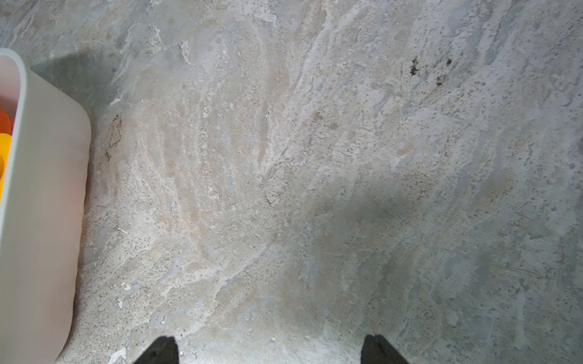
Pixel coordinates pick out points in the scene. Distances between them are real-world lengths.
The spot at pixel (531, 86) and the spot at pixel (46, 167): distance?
31.2 cm

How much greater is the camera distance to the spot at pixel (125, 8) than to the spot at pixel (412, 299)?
10.5 cm

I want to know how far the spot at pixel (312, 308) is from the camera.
16.0 cm

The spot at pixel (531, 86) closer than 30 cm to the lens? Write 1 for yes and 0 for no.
1

